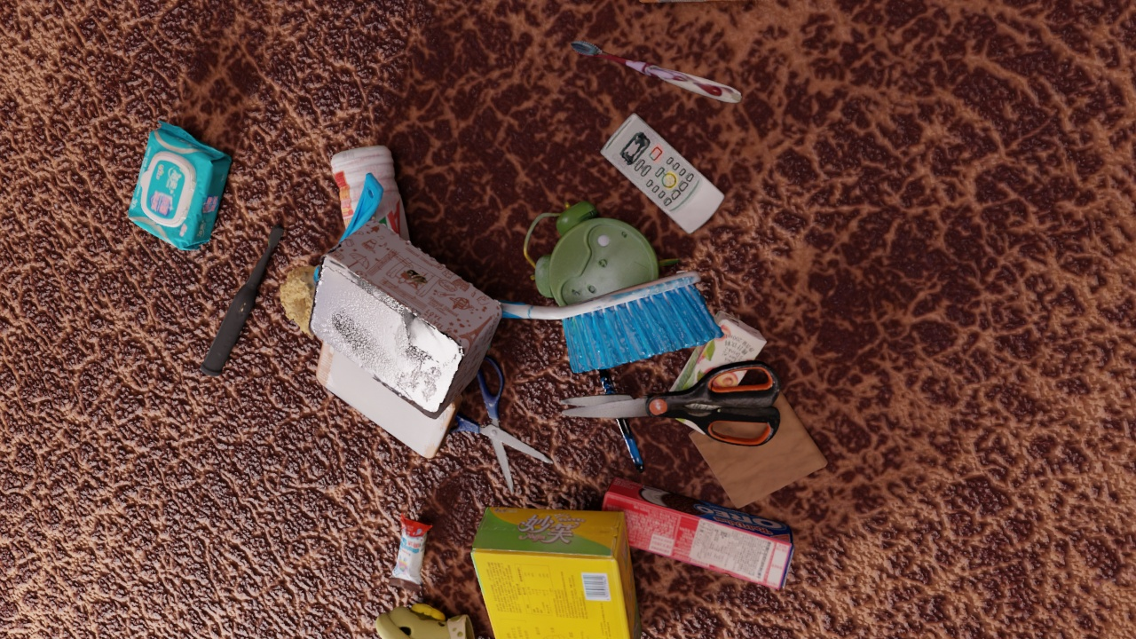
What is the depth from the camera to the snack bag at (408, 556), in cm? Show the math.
Edges: (415, 520), (404, 588)
Real size across the line of sight ≈ 8.5 cm
Size in pixels = √((415 - 404)² + (588 - 520)²) = 69 px
Focal length ≈ 810 px
Distance from the camera = focal length × real size / size in pixels = 810 × 8.5 / 69 = 99.8 cm
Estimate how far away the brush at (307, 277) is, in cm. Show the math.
Edges: (371, 173), (294, 322)
Real size across the line of sight ≈ 18.6 cm
Size in pixels = √((371 - 294)² + (322 - 173)²) = 168 px
Distance from the camera = focal length × real size / size in pixels = 810 × 18.6 / 168 = 89.7 cm
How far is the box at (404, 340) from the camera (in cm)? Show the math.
Edges: (319, 272), (474, 377)
Real size across the line of sight ≈ 20.3 cm
Size in pixels = √((474 - 319)² + (377 - 272)²) = 187 px
Distance from the camera = focal length × real size / size in pixels = 810 × 20.3 / 187 = 87.9 cm
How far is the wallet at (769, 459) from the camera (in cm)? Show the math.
Edges: (712, 472), (804, 426)
Real size across the line of sight ≈ 11.1 cm
Size in pixels = √((804 - 712)² + (472 - 426)²) = 103 px
Distance from the camera = focal length × real size / size in pixels = 810 × 11.1 / 103 = 87.3 cm
